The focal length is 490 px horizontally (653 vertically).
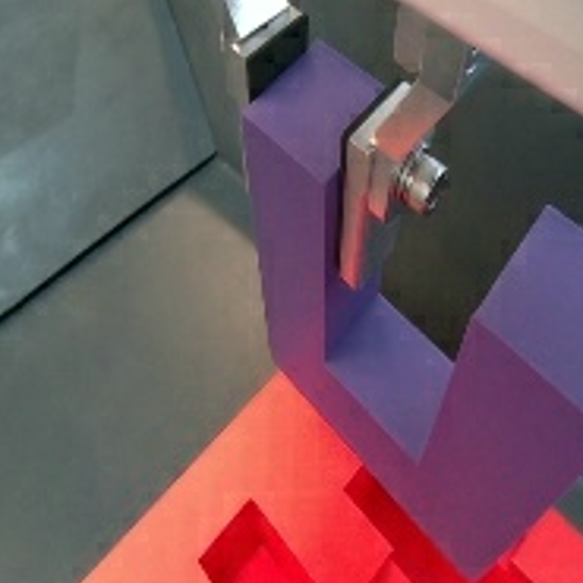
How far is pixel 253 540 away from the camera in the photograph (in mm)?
262

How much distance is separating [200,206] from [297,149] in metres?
0.33

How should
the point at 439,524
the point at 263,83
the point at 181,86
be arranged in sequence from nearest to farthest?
1. the point at 263,83
2. the point at 439,524
3. the point at 181,86

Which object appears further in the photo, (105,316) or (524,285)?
(105,316)

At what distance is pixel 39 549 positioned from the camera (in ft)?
0.94

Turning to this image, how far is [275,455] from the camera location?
253 millimetres

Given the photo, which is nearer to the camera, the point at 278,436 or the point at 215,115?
the point at 278,436

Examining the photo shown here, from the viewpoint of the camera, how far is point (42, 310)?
38.8cm

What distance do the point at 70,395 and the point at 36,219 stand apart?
4.95 inches

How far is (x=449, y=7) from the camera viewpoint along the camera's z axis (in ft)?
0.24

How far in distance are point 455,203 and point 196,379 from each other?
7.61 inches

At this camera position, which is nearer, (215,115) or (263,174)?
(263,174)

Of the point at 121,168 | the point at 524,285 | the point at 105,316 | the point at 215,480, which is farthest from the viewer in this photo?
the point at 121,168

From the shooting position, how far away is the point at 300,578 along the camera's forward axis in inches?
9.26

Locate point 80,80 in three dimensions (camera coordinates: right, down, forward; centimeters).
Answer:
(-18.2, -13.7, 42.7)

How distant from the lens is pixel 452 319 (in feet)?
1.09

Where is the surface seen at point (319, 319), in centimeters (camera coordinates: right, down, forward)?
(0.9, 0.7, 16.0)

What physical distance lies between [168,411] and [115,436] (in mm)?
37

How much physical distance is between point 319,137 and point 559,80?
0.217 feet

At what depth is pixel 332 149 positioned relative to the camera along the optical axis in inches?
4.87

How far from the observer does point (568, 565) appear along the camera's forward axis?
21.5cm

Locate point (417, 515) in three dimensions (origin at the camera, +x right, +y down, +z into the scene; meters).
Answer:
(0.046, 0.062, 0.177)

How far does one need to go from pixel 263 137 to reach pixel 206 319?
0.25 meters
